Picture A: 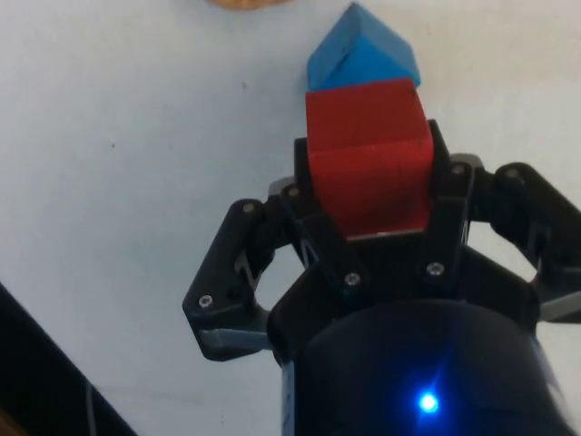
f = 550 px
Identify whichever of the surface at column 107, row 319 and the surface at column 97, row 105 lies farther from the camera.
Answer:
Of the surface at column 107, row 319 and the surface at column 97, row 105, the more distant from the viewpoint is the surface at column 107, row 319.
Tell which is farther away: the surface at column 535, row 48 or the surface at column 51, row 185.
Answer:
From the camera's viewpoint, the farther of the surface at column 535, row 48 and the surface at column 51, row 185 is the surface at column 51, row 185.
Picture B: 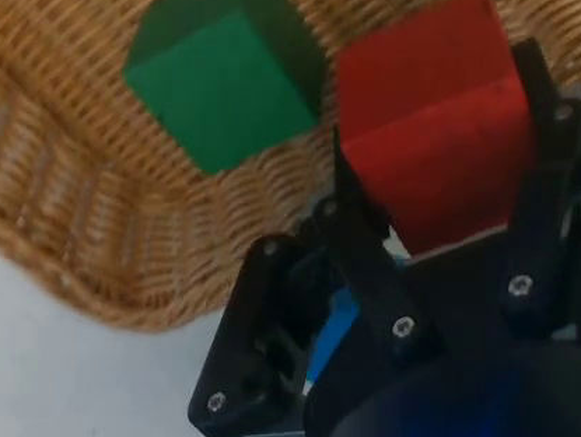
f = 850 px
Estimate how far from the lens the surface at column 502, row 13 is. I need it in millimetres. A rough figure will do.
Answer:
The z-distance from the camera to the surface at column 502, row 13 is 321 millimeters.
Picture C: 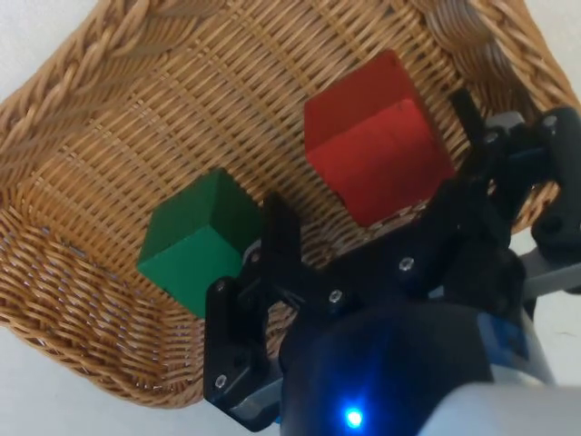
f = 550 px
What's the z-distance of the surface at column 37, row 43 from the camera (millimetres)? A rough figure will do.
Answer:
Along the camera's viewing axis, the surface at column 37, row 43 is 273 millimeters out.
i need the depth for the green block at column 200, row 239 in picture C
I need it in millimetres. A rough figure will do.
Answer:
The photo places the green block at column 200, row 239 in picture C at a depth of 265 millimeters.
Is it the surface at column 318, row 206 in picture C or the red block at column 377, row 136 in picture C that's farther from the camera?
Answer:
Of the surface at column 318, row 206 in picture C and the red block at column 377, row 136 in picture C, the more distant from the viewpoint is the surface at column 318, row 206 in picture C.
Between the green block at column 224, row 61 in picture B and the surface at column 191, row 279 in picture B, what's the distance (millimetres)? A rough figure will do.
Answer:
The estimated distance from the surface at column 191, row 279 in picture B to the green block at column 224, row 61 in picture B is 108 millimeters.
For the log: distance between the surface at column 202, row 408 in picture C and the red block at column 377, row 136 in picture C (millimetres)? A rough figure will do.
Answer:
The direct distance between the surface at column 202, row 408 in picture C and the red block at column 377, row 136 in picture C works out to 318 millimeters.
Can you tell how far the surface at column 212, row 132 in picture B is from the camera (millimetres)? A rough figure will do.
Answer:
The surface at column 212, row 132 in picture B is at a depth of 301 millimeters.
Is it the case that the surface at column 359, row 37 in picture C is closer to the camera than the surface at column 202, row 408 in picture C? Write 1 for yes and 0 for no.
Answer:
1
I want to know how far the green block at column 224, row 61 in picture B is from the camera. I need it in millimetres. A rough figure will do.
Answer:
The photo places the green block at column 224, row 61 in picture B at a depth of 282 millimeters.
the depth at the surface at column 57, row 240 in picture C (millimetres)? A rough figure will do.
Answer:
Looking through the camera, the surface at column 57, row 240 in picture C is about 337 millimeters away.
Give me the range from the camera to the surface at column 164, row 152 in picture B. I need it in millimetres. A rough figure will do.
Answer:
Looking through the camera, the surface at column 164, row 152 in picture B is about 370 millimeters away.
